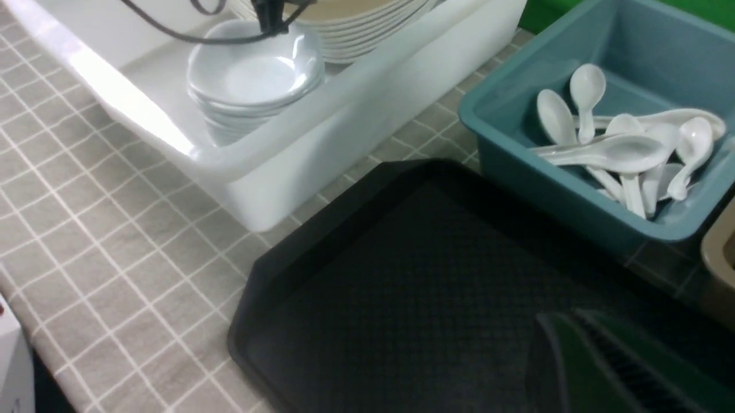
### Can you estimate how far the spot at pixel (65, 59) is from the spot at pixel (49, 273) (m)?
0.198

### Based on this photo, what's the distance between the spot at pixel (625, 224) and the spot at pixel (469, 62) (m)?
0.300

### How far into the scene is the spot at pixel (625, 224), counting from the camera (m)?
0.419

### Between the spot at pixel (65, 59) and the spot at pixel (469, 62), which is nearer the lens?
spot at pixel (65, 59)

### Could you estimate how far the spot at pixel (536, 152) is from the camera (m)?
0.559

